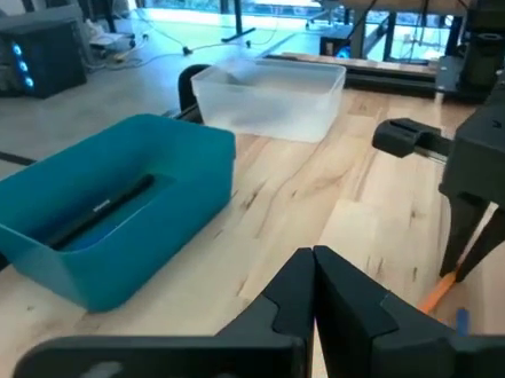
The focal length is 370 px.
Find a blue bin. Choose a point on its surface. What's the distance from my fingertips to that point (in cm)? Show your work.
Where the fingertips would meet: pixel (310, 263), depth ≈ 11.0 cm
Blue bin: pixel (103, 267), depth ≈ 23.7 cm
Forward = object depth - fingertip depth = 23.7 - 11.0 = 12.7 cm
Right of the fingertips ≈ -12.1 cm
Down from the fingertips ≈ 2.5 cm
Distance = sqrt(forward^2 + right^2 + down^2) = sqrt(12.7^2 + (-12.1)^2 + 2.5^2) = 17.7 cm
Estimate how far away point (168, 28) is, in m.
4.319
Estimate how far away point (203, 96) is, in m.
0.482
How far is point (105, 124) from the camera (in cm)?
236.6
